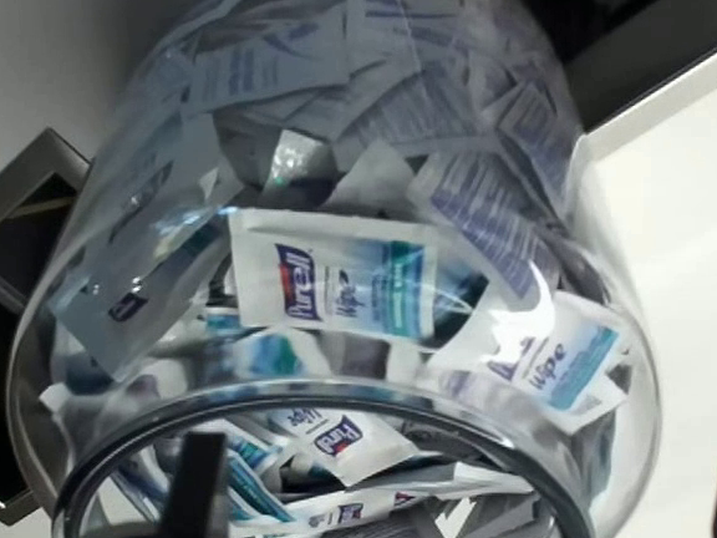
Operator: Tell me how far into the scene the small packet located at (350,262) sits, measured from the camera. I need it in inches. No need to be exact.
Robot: Maybe 10 in.
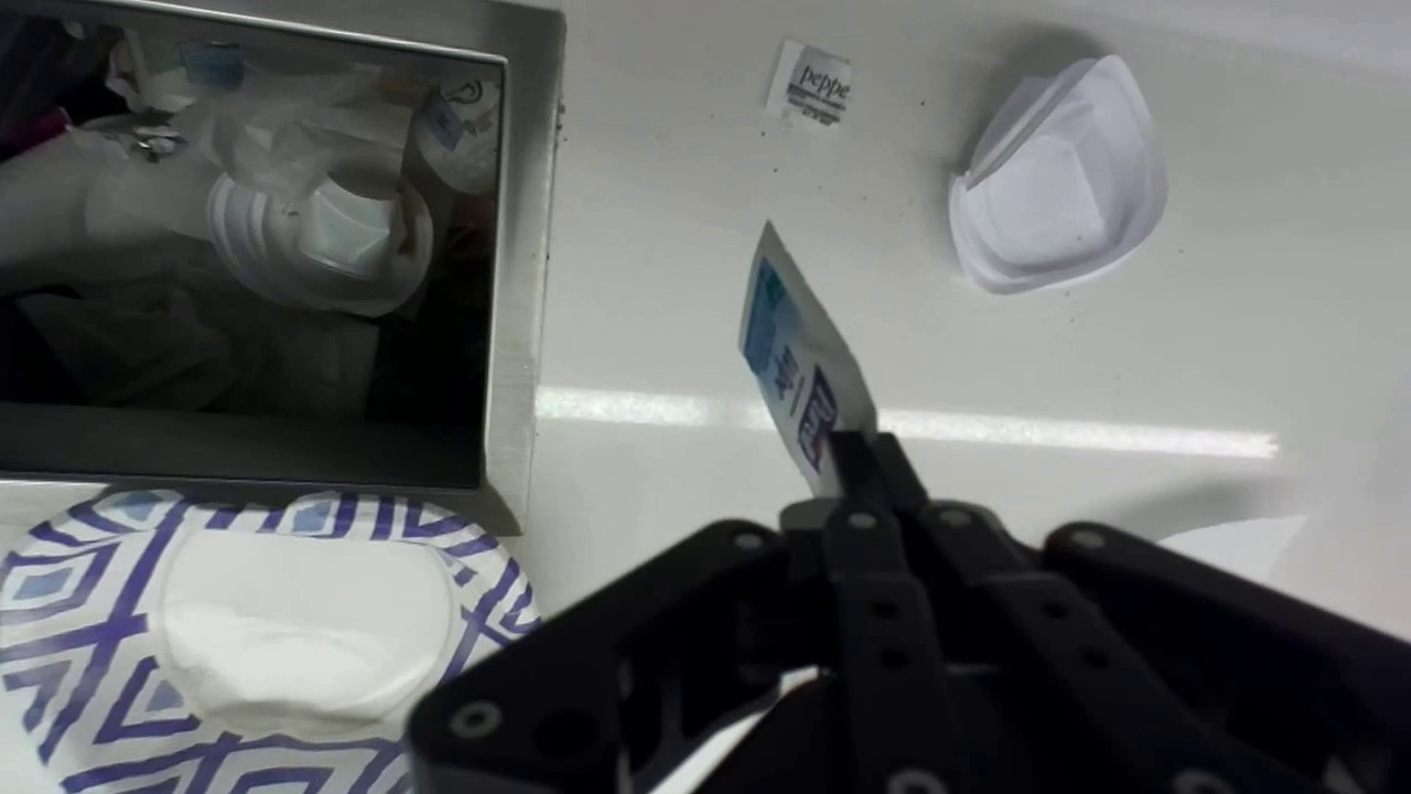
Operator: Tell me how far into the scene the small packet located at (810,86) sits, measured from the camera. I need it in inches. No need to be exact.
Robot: Maybe 11 in.
